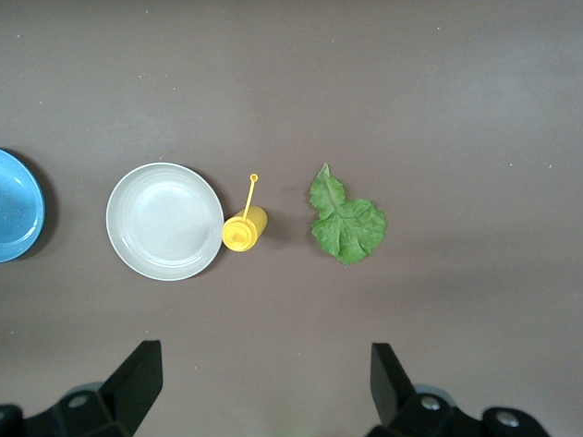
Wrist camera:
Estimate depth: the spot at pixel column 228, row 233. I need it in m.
0.460
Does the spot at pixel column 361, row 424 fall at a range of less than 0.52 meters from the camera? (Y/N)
N
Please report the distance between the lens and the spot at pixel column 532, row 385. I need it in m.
0.645
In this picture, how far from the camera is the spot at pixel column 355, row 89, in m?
0.576
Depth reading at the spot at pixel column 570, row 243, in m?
0.604
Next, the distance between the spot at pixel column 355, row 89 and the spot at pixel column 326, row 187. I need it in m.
0.164
